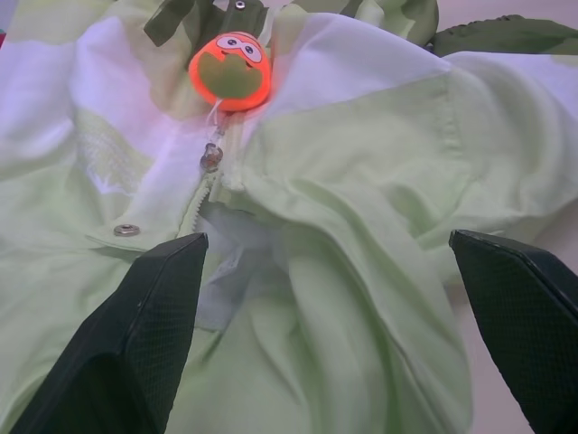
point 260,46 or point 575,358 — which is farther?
point 260,46

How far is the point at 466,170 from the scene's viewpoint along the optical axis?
16.5 cm

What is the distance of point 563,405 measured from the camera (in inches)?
2.47

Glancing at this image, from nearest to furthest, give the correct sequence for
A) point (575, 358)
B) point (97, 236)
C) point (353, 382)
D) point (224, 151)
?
point (575, 358)
point (353, 382)
point (97, 236)
point (224, 151)

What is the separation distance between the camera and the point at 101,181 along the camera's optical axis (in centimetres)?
18.3

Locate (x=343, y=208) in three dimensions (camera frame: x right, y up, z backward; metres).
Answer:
(0.019, 0.003, -0.121)

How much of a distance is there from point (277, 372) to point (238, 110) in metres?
0.160

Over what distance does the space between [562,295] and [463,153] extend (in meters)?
0.119

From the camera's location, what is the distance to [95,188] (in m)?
0.181

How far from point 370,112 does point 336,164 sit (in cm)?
3.9

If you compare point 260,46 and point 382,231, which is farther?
point 260,46

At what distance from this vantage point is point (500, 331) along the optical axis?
79mm

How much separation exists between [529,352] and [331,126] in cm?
13.1

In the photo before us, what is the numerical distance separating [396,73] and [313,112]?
49mm

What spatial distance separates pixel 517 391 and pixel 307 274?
6.5 cm

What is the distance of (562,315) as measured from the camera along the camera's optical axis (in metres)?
0.063

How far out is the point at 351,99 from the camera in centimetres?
18.4

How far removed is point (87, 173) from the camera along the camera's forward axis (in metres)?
0.185

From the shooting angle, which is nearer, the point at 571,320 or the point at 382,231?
the point at 571,320

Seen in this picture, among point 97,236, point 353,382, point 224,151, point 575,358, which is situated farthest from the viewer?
point 224,151

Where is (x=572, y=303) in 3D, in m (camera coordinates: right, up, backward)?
(0.050, -0.015, -0.062)

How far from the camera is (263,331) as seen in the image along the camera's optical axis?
13.6 cm

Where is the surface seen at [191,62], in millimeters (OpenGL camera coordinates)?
(-58, 93, -212)
